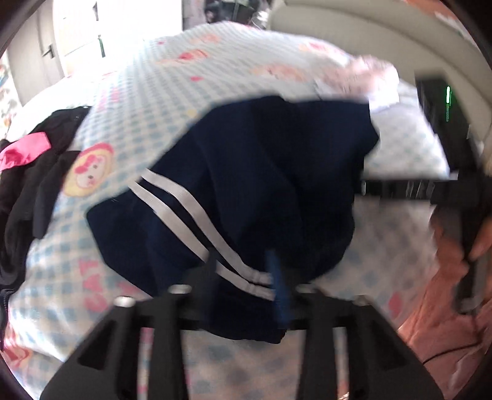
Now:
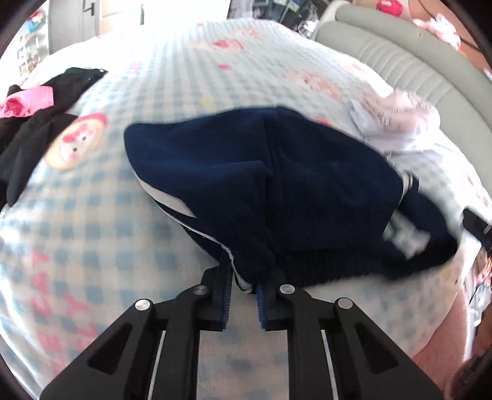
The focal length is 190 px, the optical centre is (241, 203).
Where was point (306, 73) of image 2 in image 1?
[268, 64]
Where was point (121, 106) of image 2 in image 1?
[119, 133]
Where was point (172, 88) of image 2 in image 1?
[158, 108]
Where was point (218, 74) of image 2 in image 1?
[192, 86]
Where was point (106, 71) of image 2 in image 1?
[90, 107]
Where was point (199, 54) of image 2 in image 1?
[169, 71]
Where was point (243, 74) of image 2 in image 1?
[214, 81]
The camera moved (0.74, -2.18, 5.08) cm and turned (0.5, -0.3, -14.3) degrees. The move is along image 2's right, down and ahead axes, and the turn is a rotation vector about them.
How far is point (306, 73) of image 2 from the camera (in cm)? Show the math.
Same point in image 1: (268, 64)
Lens distortion: too large to triangulate
Depth by eye ≈ 43.4 cm
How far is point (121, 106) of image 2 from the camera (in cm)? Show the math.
Same point in image 1: (119, 133)
Lens distortion: too large to triangulate
Depth by eye ≈ 22.2 cm
